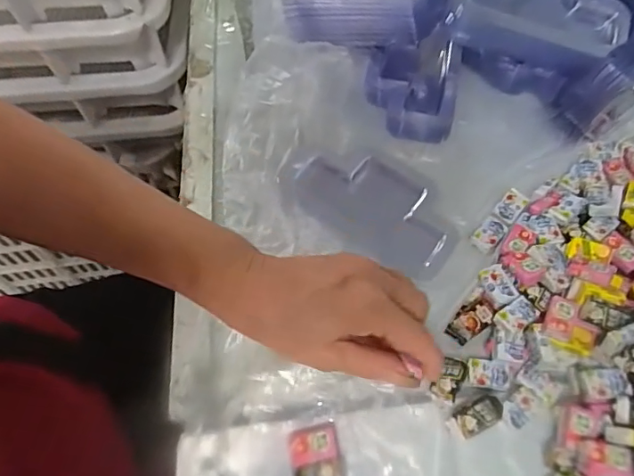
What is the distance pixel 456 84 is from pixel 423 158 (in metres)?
0.086

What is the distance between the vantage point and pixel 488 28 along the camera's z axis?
14.91 inches

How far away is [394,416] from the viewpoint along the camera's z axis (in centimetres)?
30.9

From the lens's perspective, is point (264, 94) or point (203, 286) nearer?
point (203, 286)

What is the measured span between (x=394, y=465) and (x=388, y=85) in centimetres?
29.0

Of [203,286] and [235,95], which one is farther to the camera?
[235,95]

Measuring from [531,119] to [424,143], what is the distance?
10.1cm

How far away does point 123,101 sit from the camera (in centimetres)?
58.5

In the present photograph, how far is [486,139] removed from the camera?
1.357 ft

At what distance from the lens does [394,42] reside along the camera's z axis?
42.7 centimetres

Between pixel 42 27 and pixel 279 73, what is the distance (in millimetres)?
233

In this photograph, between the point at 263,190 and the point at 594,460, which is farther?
the point at 263,190

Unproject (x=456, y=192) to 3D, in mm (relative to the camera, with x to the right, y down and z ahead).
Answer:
(108, -35, 388)

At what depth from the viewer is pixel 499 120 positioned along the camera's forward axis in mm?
425

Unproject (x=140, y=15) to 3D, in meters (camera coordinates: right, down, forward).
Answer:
(-0.163, -0.205, 0.479)

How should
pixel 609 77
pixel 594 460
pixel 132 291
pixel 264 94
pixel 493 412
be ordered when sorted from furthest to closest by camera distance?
pixel 132 291, pixel 264 94, pixel 609 77, pixel 493 412, pixel 594 460

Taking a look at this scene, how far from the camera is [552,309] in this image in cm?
31.1

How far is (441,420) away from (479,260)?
0.393 feet

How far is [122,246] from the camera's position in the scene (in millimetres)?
285

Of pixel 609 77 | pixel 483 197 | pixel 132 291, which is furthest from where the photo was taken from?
pixel 132 291

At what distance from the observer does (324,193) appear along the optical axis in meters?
0.390

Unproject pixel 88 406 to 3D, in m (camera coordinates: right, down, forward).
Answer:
(-0.158, 0.116, 0.361)

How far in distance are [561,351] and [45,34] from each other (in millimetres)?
508
